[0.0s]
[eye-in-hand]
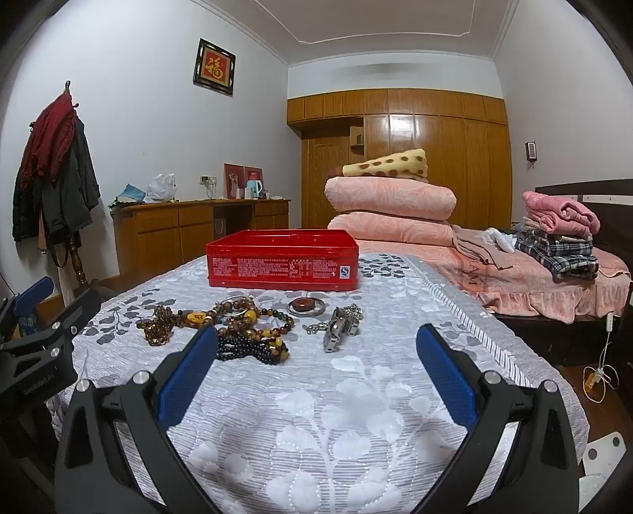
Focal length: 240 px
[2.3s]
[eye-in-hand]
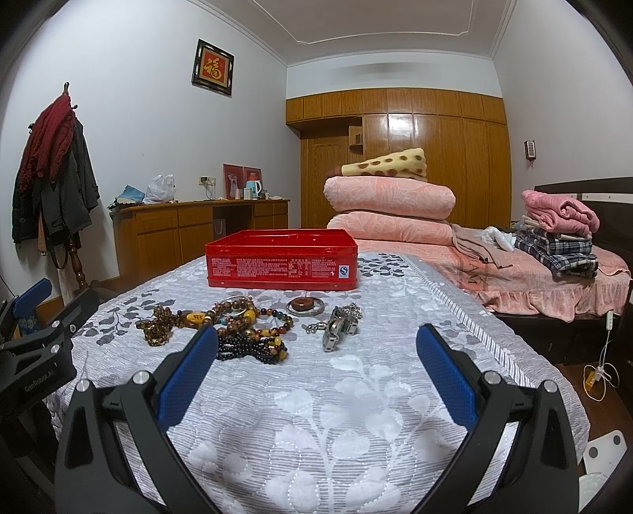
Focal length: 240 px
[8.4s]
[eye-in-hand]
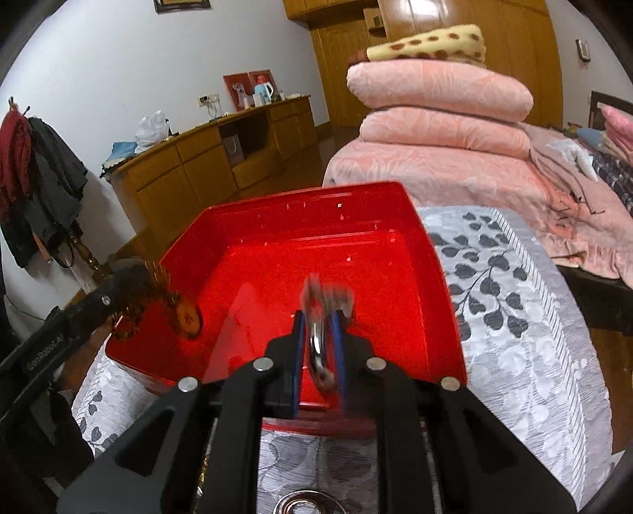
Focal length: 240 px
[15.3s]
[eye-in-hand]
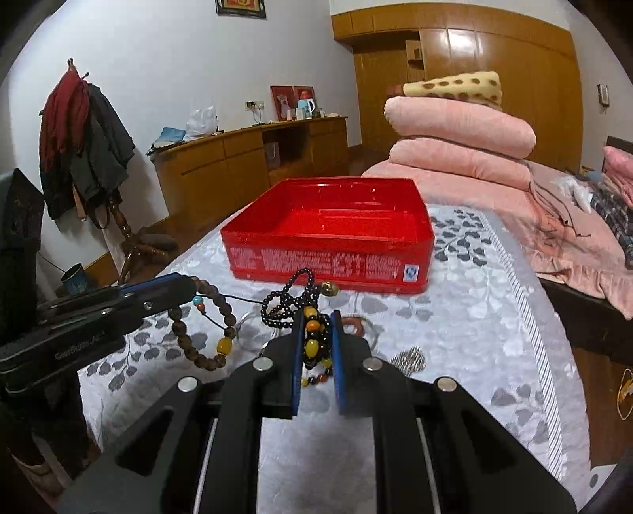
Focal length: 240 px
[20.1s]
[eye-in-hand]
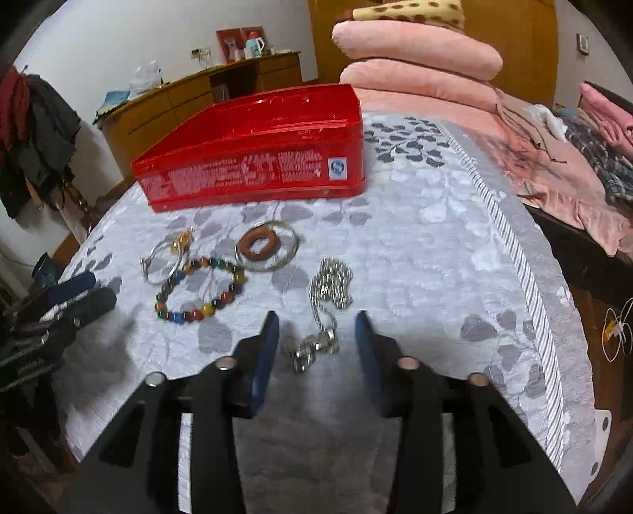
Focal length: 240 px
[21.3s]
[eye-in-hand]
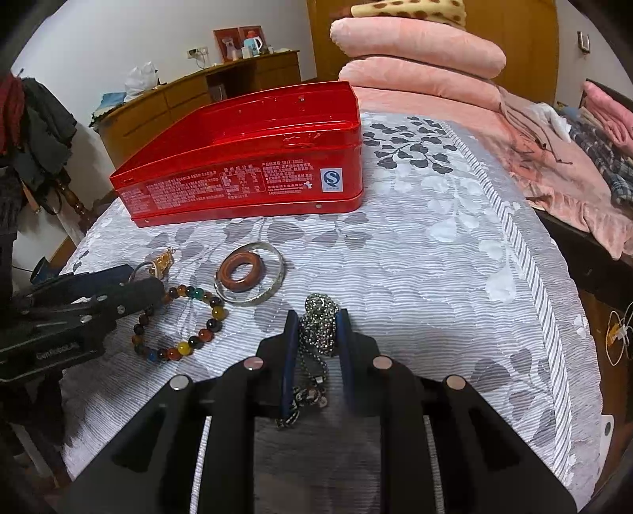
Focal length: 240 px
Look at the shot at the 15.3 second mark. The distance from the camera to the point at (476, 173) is 0.76 m.
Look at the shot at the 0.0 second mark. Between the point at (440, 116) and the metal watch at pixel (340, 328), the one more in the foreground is the metal watch at pixel (340, 328).
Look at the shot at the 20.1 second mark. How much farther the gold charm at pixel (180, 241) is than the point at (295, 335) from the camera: 0.06 m.
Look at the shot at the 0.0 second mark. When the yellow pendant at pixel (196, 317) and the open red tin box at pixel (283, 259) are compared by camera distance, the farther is the open red tin box.
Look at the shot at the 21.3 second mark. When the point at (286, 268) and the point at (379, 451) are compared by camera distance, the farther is the point at (286, 268).
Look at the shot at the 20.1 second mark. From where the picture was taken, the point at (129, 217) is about 0.25 m away.
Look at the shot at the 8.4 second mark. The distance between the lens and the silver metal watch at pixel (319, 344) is 0.11 m.
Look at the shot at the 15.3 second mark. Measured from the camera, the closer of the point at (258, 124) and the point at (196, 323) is the point at (196, 323).
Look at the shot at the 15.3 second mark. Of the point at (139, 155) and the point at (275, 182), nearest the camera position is the point at (139, 155).
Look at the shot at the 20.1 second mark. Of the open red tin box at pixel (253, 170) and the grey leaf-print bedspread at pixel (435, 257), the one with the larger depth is the open red tin box.
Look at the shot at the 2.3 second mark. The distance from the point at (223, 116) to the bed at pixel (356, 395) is 3.12 m.
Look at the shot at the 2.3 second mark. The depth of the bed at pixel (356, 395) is 0.15 m.
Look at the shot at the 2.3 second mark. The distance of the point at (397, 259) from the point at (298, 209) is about 3.94 m.
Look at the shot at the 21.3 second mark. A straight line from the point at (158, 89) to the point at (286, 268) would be 1.72 m long.
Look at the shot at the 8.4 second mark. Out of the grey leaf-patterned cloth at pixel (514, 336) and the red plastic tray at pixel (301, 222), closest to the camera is the grey leaf-patterned cloth.
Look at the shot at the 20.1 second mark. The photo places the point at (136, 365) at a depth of 0.12 m.
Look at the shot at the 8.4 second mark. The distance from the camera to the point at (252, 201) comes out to 0.28 m.
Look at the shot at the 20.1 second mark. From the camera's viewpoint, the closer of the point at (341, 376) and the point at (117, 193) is the point at (341, 376).
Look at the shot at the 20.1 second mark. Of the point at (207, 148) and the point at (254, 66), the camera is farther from the point at (254, 66).
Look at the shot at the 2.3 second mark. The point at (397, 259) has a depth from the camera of 0.57 m.
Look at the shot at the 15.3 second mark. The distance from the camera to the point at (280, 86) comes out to 2.22 m.
